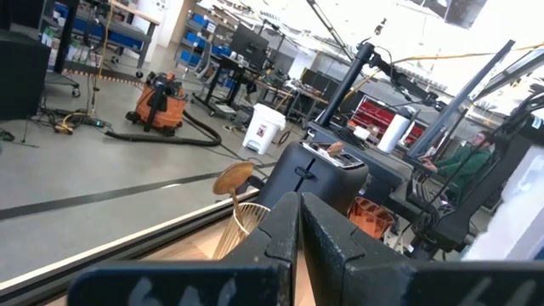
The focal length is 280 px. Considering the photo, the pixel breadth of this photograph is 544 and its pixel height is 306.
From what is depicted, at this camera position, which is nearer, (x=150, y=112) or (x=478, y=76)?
(x=478, y=76)

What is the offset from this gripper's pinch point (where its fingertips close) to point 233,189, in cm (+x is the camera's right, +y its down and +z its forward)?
(-5.4, 1.6, 18.2)

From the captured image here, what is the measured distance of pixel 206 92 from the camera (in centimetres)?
461.7

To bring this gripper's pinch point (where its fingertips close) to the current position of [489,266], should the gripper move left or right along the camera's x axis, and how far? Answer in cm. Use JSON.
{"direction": "right", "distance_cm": 1.8}

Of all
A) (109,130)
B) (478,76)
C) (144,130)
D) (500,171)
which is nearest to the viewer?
(500,171)

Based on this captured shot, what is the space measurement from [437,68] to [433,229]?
4323 millimetres

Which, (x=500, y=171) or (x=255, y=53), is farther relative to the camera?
(x=255, y=53)

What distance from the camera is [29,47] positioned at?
1.765 m

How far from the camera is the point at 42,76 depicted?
6.429 feet

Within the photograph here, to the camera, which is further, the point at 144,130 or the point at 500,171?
the point at 144,130

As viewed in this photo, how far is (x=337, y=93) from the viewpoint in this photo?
117.5 centimetres

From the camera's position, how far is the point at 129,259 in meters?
0.321

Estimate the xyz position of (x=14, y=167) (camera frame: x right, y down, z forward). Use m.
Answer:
(-1.458, 0.063, 1.534)

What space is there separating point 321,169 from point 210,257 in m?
0.227

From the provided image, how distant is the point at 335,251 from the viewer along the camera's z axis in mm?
64

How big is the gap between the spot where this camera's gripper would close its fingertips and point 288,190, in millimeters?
390

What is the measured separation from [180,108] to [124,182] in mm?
1243

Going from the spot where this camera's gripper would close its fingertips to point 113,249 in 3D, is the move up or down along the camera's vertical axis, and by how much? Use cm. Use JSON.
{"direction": "down", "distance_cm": 8.8}

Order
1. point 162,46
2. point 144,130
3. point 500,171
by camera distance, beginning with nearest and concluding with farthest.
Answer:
point 500,171 < point 144,130 < point 162,46

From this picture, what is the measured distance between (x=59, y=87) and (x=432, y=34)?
4902 mm

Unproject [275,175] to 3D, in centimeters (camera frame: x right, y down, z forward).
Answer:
(0.2, 3.7, 51.5)

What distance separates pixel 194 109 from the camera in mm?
3977

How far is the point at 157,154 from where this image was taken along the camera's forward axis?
241.8cm

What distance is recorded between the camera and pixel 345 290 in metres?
0.058

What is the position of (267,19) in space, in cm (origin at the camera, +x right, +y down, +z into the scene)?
(-12.7, -237.9, 481.2)

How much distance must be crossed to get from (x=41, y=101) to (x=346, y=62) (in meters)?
4.215

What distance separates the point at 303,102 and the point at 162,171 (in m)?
3.043
